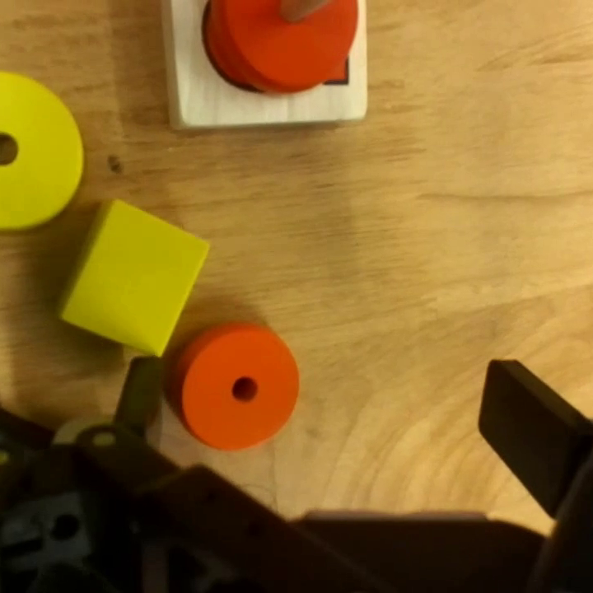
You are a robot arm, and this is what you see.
Is the yellow cube at [140, 262] too wide for the fingers, given they open to 57 mm? (yes/no)
No
Considering only the image's vertical axis, to reach the pale-wood peg board at [210, 104], which way does the orange disc at [235, 385] need to move?
up
Pretend the robot grabs the yellow cube at [140, 262] and brings it to the orange disc at [235, 385]. Does the gripper carry it left or right in the frame?
right
Down or up: in the picture, where is the pale-wood peg board at [210, 104] compared with the yellow cube at [140, 262]?
up
Based on the photo, is the orange disc at [235, 385] too wide to grip with fingers that open to 76 mm? (yes/no)
No
